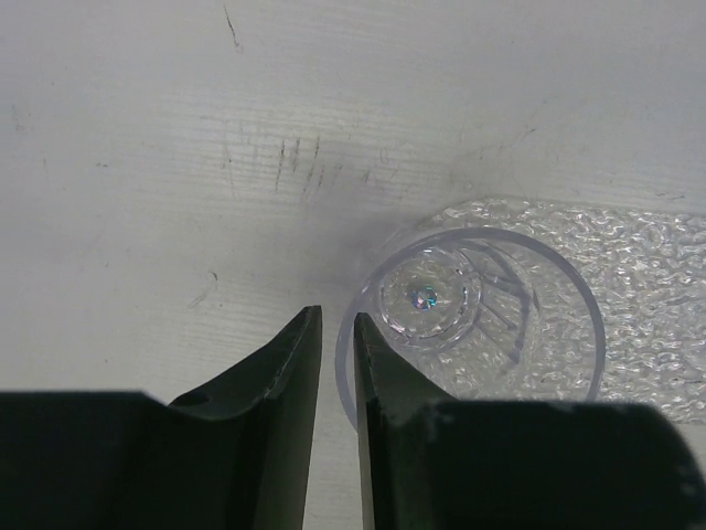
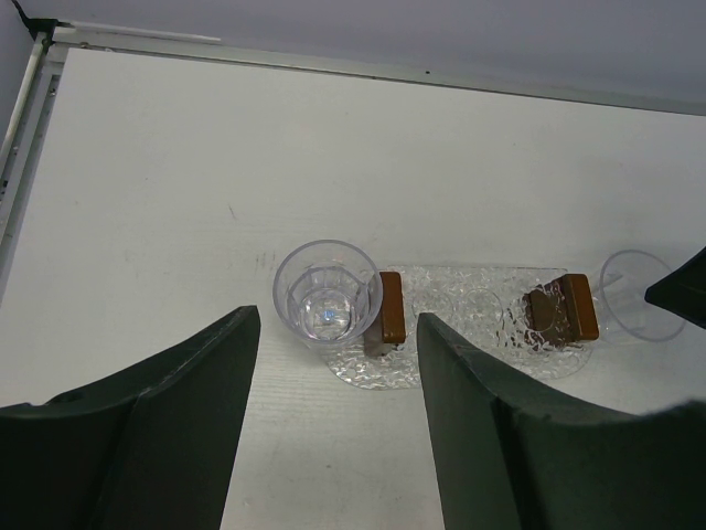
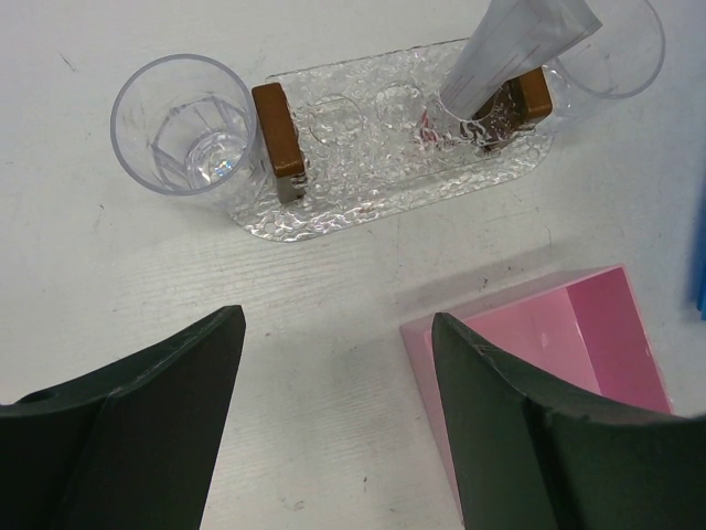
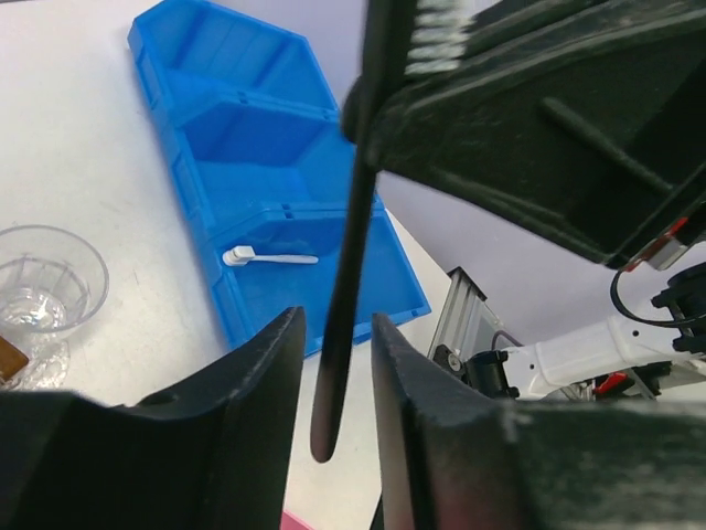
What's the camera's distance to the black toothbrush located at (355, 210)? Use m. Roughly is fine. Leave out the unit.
0.09

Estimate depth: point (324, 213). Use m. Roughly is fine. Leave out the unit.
0.51

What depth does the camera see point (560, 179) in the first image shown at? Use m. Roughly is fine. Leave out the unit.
0.22

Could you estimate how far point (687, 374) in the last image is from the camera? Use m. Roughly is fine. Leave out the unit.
0.62

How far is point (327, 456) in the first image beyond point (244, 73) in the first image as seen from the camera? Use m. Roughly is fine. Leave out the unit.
0.04

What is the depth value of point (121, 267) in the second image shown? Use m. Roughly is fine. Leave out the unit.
0.41

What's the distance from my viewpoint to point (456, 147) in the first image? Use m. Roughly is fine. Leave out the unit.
0.21

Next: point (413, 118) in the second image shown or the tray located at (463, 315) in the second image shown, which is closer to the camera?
tray located at (463, 315) in the second image shown

